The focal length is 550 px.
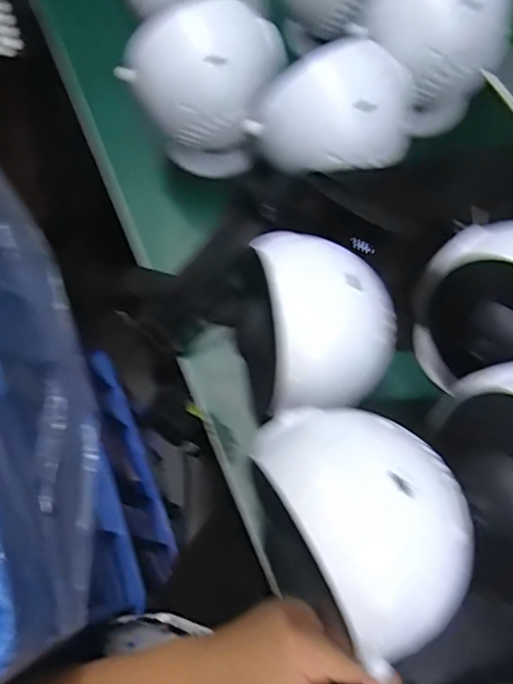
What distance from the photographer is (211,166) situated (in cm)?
46.5

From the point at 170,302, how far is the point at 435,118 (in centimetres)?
28.3

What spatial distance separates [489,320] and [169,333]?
0.725 feet

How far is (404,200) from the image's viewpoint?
38.4 cm

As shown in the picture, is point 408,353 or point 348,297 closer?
point 348,297

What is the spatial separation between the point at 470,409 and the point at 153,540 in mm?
610

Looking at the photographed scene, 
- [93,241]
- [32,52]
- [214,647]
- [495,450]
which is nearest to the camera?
[495,450]

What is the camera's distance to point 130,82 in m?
0.42

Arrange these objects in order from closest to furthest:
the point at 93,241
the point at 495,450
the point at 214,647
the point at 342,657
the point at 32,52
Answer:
1. the point at 495,450
2. the point at 342,657
3. the point at 214,647
4. the point at 32,52
5. the point at 93,241

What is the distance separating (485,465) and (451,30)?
12.13 inches

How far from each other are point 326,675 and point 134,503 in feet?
1.74

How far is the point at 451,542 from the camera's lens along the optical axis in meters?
0.24

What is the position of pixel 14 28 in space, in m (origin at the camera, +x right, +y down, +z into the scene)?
(-0.241, -0.313, 0.548)

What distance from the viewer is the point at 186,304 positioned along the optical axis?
0.41 meters

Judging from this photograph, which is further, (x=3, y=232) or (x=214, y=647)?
(x=3, y=232)

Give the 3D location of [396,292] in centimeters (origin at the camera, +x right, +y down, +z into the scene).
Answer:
(10.4, -3.7, 40.6)

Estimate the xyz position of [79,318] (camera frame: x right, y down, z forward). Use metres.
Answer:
(-0.234, -0.032, 0.724)

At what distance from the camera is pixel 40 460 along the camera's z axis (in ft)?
1.11

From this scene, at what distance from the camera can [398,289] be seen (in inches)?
15.90

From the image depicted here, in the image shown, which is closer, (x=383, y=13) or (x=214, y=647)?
(x=214, y=647)

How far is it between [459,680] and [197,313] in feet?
0.93

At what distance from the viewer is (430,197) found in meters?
0.39

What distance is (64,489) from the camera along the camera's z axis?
0.35 m
